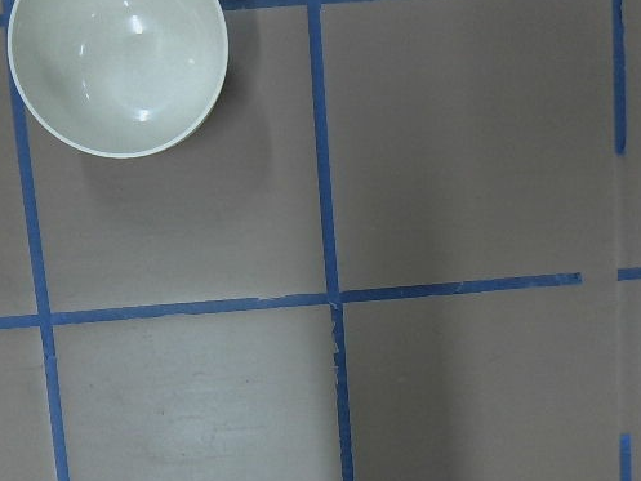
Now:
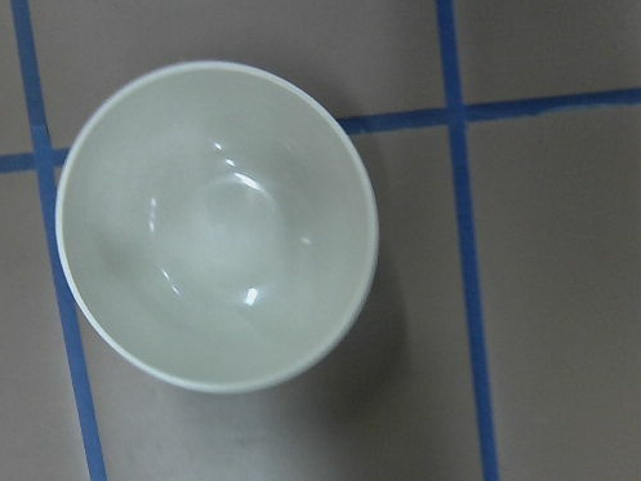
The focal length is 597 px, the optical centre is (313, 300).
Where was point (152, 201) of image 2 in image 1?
[83, 50]
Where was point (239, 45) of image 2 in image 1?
out of view
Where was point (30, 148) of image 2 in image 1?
[0, 11]
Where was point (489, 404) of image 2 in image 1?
[327, 212]
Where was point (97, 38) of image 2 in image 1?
out of view
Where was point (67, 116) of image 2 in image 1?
out of view
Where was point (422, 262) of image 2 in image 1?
[278, 103]
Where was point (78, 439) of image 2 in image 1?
[23, 226]
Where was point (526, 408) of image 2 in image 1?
[355, 216]
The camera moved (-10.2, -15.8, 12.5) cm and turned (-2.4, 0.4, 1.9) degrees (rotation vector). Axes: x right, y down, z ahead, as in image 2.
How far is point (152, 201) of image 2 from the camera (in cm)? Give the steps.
Match in image 1: (83, 50)
Lens distortion: small
Corrected for the turn = (83, 50) rotated by (2.4, -0.4, -1.9) degrees = (65, 27)
Disparity in y = 27 − 201 = -174 px
Pixels from centre = 27 − 300 = -273 px
Depth = (focal length × move down − pixels from centre × move ahead) / disparity = (597 × (-15.8) − (-273) × 12.5) / (-174) = (-9432.6 − (-3412.5)) / (-174) = -6020.1 / (-174) = 34.6 cm
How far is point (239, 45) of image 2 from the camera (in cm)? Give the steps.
Match in image 1: out of view, so can't triangulate
Depth by eye ≈ 33.8 cm
